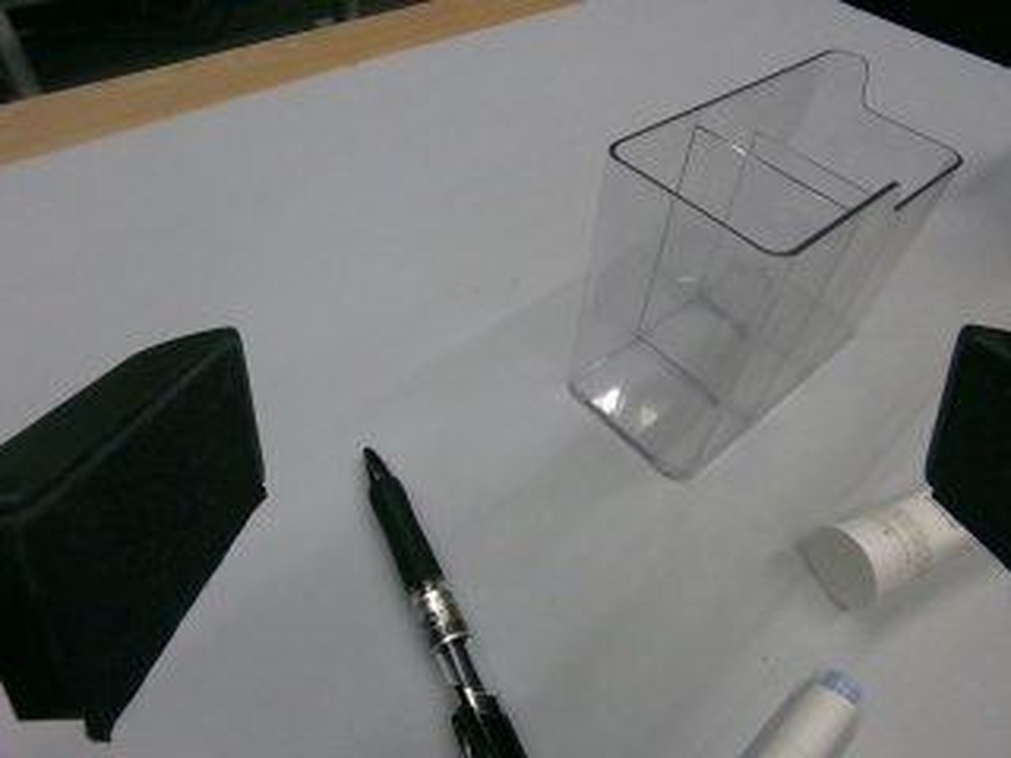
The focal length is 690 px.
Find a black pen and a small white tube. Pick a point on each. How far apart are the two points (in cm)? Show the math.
Black pen: pixel (434, 611), depth ≈ 19.6 cm
Small white tube: pixel (889, 547), depth ≈ 20.3 cm
Difference across the image ≈ 13.5 cm
Depth difference = 20.3 - 19.6 = 0.7 cm
Straight-line distance = √(difference across the image² + depth difference²) = √(13.5² + 0.7²) = 13.5 cm
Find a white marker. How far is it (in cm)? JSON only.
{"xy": [804, 715], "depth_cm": 18.2}
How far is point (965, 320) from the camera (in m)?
0.317
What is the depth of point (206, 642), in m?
0.195
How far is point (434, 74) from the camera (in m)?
0.446
